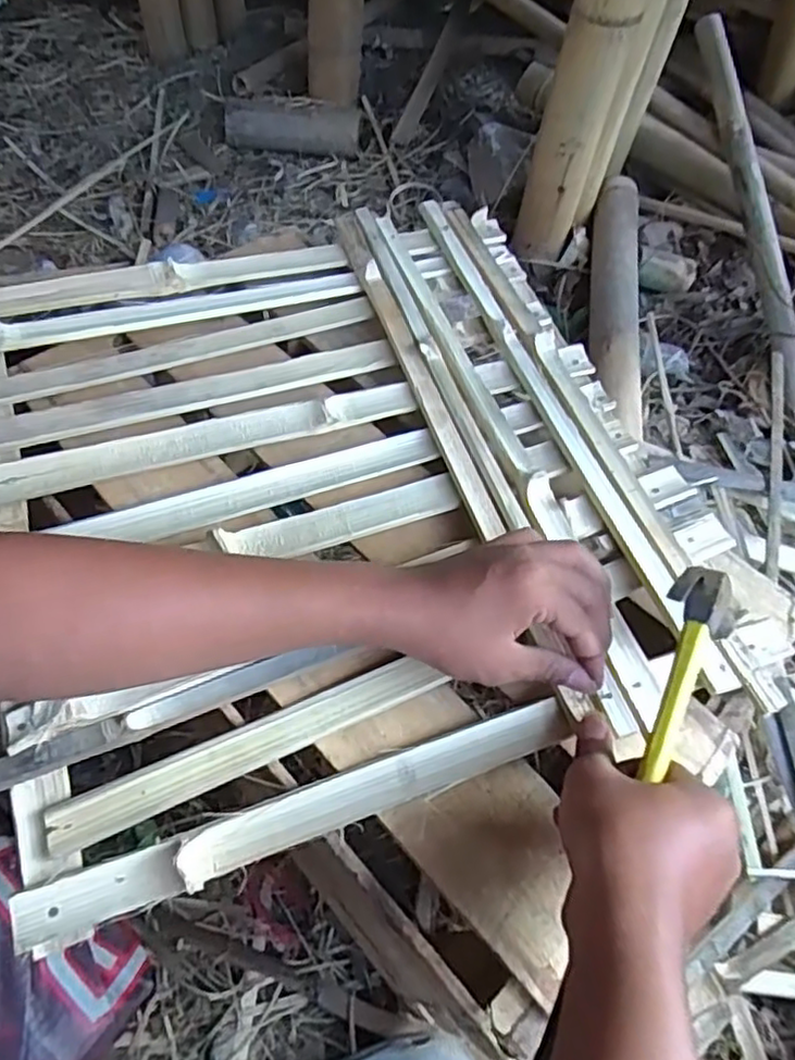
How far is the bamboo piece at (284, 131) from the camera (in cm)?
135.2
